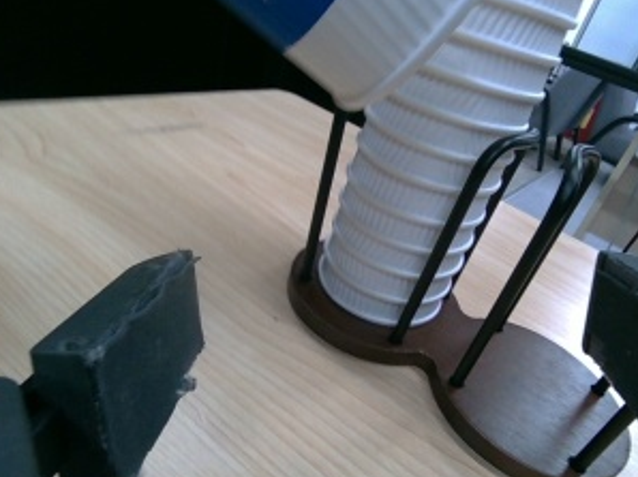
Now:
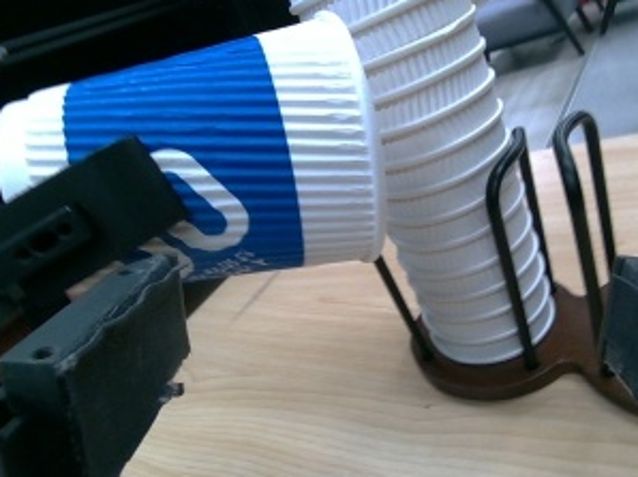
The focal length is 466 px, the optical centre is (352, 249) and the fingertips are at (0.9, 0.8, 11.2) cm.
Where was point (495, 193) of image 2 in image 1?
[488, 163]
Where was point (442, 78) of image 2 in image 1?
[535, 16]
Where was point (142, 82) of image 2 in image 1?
out of view
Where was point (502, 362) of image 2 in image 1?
[369, 322]
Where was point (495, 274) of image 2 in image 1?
[428, 238]
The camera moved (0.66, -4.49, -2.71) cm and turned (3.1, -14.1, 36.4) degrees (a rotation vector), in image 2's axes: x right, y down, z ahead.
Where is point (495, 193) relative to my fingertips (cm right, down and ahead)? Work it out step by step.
In image 1: (488, 163)
Lens distortion: small
With the camera's turn undone = (488, 163) rotated by (-3.1, 14.1, -36.4) degrees = (534, 75)
Disparity in y = 75 - 193 = -118 px
Pixels from centre = 75 - 249 = -174 px
Depth = (focal length * move down - pixels from centre * move ahead) / disparity = (466 * (-4.49) - (-174) * (-2.71)) / (-118) = (-2092.34 - 471.54) / (-118) = -2563.88 / (-118) = 21.7 cm
Right of the camera = (x - centre x) * depth / focal length = (495 - 352) * 21.7 / 466 = 6.7 cm
Down from the camera = (y - centre y) * depth / focal length = (193 - 249) * 21.7 / 466 = -2.6 cm
Offset = (right, down, depth) - fingertips = (6.7, -2.6, 21.7) - (0.9, 0.8, 11.2) = (5.8, -3.4, 10.5) cm
Between the fingers? no
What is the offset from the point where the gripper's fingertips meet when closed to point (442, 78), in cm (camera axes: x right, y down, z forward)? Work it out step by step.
In image 1: (535, 16)
Lens distortion: small
With the camera's turn undone = (535, 16) rotated by (-3.1, 14.1, -36.4) degrees = (479, -75)
Disparity in y = -75 - 78 = -153 px
Pixels from centre = -75 - 249 = -324 px
Depth = (focal length * move down - pixels from centre * move ahead) / disparity = (466 * (-4.49) - (-324) * (-2.71)) / (-153) = (-2092.34 - 878.04) / (-153) = -2970.38 / (-153) = 19.4 cm
Right of the camera = (x - centre x) * depth / focal length = (442 - 352) * 19.4 / 466 = 3.7 cm
Down from the camera = (y - centre y) * depth / focal length = (78 - 249) * 19.4 / 466 = -7.1 cm
Offset = (right, down, depth) - fingertips = (3.7, -7.1, 19.4) - (0.9, 0.8, 11.2) = (2.8, -7.9, 8.2) cm
Between the fingers? no
